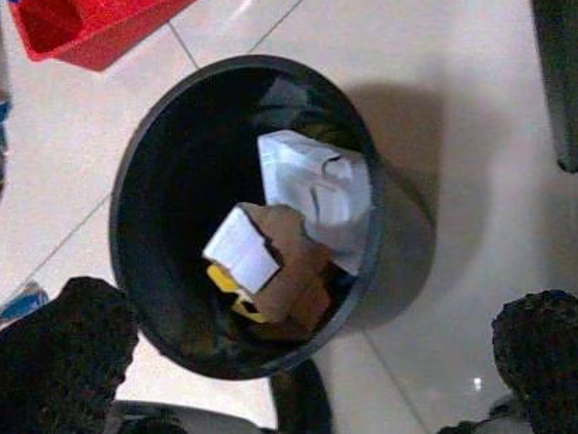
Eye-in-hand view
What is the distance between the camera and the point at x=368, y=9?
Answer:
In camera coordinates, the point at x=368, y=9 has a depth of 67.8 centimeters.
What is the distance between the camera and the point at x=87, y=42?
Answer:
In camera coordinates, the point at x=87, y=42 has a depth of 79.4 centimeters.
What is the distance between the camera and the point at x=69, y=54?
Answer:
In camera coordinates, the point at x=69, y=54 has a depth of 80.3 centimeters.
